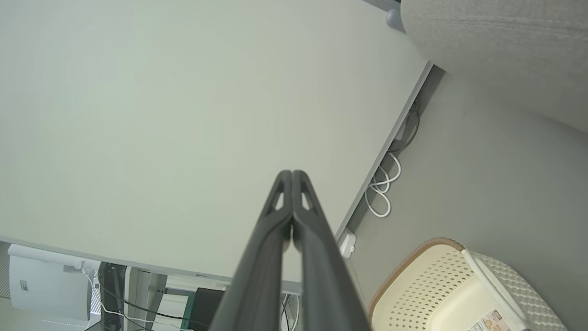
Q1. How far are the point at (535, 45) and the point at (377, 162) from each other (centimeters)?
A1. That's roughly 60.4 cm.

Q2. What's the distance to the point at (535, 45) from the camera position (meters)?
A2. The depth is 0.173 m.

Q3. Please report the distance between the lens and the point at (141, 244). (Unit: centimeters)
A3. Around 79.5 cm.

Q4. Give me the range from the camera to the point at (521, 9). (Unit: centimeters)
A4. Estimated at 17.2 cm.

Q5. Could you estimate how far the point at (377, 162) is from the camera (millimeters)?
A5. Somewhere near 767 mm.

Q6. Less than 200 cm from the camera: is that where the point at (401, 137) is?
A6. Yes.

